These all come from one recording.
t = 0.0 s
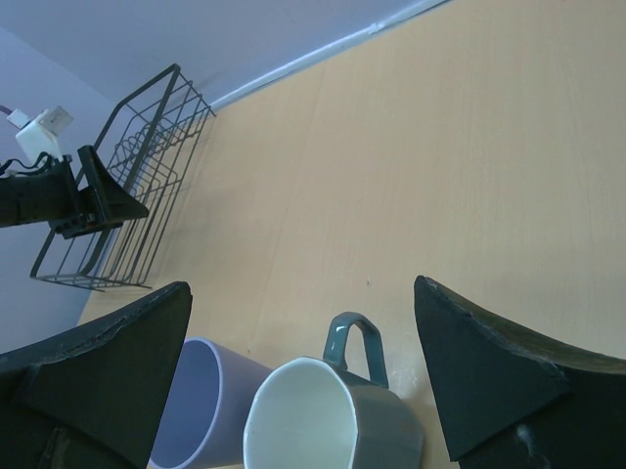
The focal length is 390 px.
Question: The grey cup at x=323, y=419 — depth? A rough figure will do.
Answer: approximately 259 millimeters

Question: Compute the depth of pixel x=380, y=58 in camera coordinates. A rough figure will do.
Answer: approximately 505 millimeters

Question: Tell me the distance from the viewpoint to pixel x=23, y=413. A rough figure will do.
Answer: approximately 64 millimeters

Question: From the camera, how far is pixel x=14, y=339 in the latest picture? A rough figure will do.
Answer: approximately 709 millimeters

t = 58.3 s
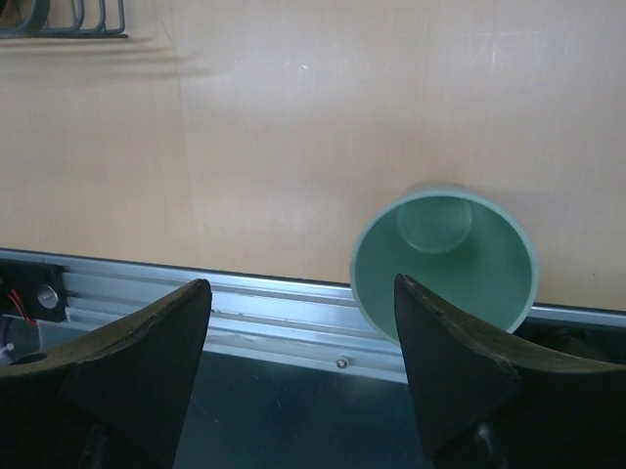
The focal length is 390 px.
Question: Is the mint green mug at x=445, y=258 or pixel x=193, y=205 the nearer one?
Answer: the mint green mug at x=445, y=258

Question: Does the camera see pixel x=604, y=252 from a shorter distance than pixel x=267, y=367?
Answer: yes

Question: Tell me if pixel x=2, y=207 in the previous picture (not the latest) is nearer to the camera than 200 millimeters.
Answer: no

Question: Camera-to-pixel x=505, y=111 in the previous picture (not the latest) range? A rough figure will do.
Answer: approximately 354 millimeters

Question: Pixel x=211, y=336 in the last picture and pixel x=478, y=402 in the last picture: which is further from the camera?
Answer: pixel x=211, y=336 in the last picture

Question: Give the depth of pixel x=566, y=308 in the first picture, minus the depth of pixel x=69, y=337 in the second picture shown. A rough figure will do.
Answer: -190 millimeters

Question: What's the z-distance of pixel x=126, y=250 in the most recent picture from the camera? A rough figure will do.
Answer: approximately 395 millimeters

